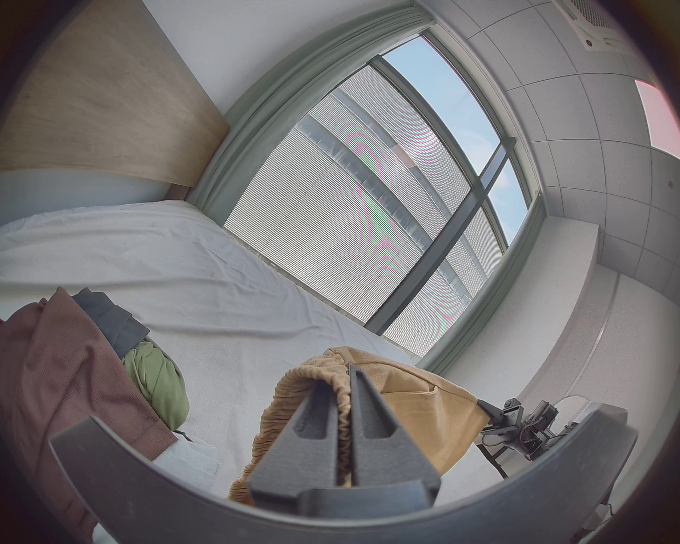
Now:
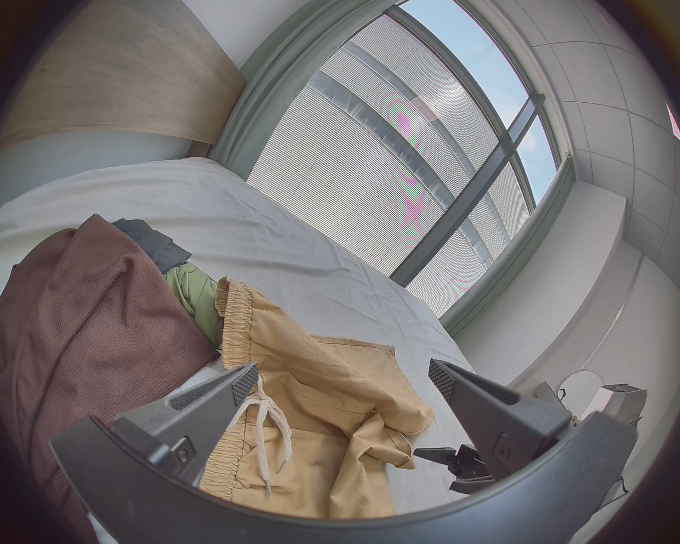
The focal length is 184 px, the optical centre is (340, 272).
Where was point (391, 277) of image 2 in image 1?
[370, 322]
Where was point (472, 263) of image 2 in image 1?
[451, 301]
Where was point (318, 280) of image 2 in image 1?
[286, 342]
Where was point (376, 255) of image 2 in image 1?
[356, 297]
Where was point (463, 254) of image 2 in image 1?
[441, 293]
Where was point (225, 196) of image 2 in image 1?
[197, 247]
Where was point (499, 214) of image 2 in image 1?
[475, 254]
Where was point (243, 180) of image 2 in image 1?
[219, 225]
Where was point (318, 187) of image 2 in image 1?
[295, 233]
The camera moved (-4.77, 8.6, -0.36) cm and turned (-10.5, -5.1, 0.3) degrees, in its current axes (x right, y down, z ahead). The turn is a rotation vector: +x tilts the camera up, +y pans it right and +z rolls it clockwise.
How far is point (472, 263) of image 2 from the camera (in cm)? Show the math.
Match in image 1: (451, 301)
Lens distortion: too large to triangulate
Estimated depth ≈ 152.6 cm
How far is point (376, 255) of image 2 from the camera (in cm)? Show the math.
Match in image 1: (356, 297)
Lens distortion: small
With the camera's turn undone = (356, 297) rotated by (10.5, 5.1, -0.3) degrees = (373, 263)
Disparity in y = 263 − 255 = 8 px, too small to triangulate
Estimated depth ≈ 144.6 cm
